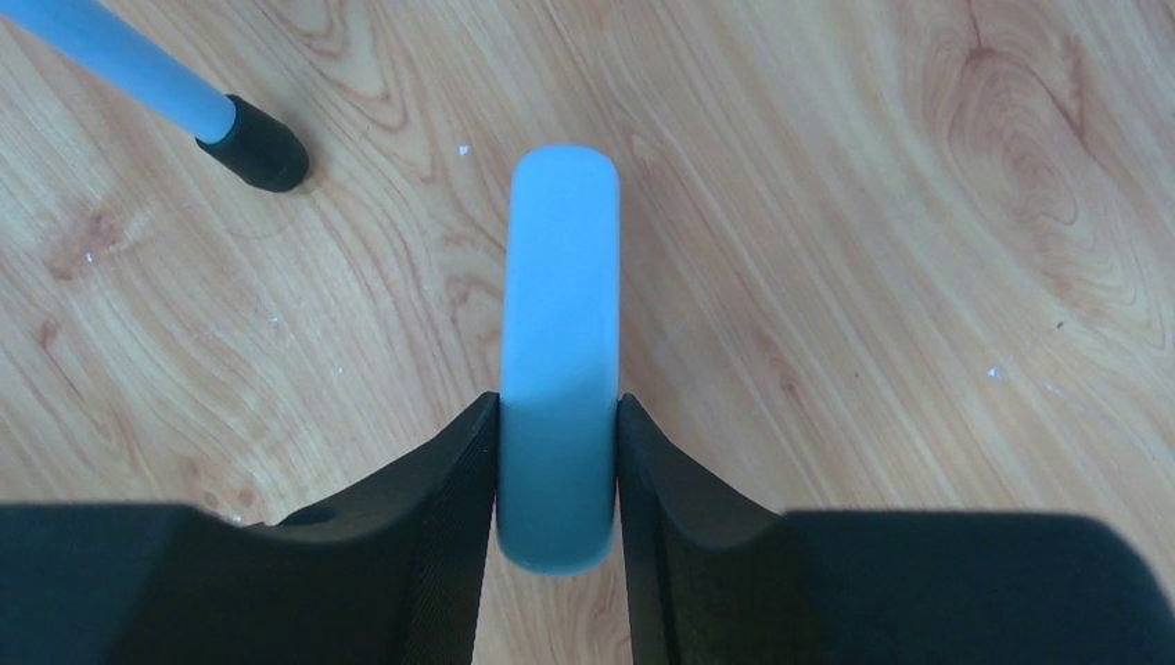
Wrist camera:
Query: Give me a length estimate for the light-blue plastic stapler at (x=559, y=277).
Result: Estimated 101mm.
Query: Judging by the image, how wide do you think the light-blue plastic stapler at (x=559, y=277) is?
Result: roughly 27mm
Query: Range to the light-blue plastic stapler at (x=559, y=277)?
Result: Depth: 141mm.
